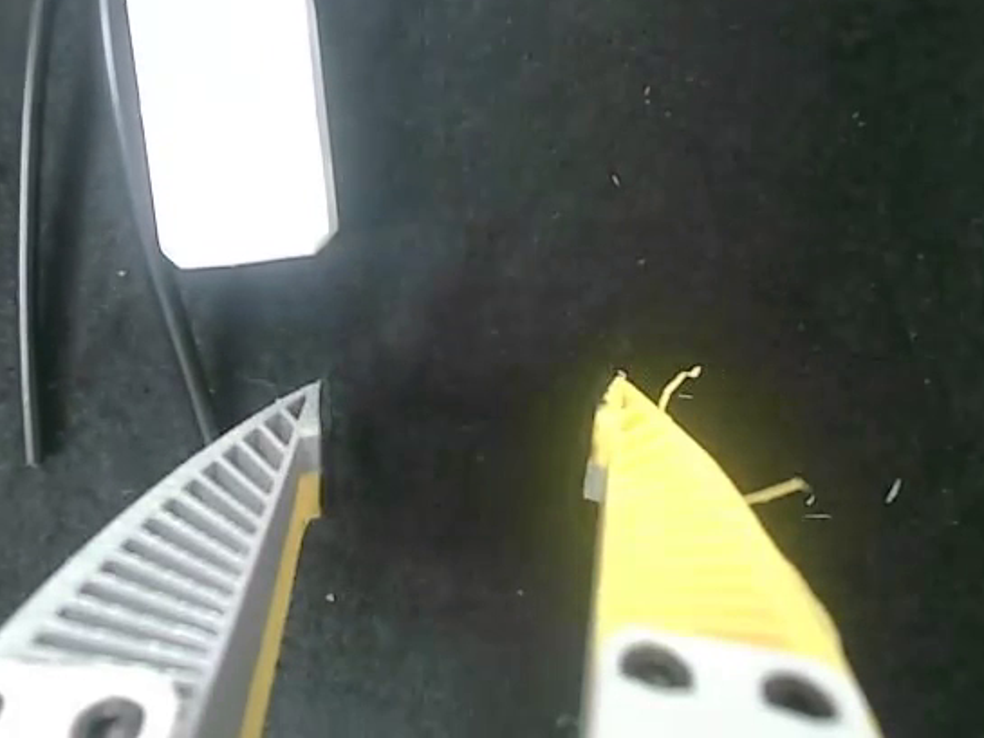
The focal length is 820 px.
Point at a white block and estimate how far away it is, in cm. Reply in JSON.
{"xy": [226, 73], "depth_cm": 9.9}
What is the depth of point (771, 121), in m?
0.129
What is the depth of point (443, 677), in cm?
13.6
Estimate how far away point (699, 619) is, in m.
0.077
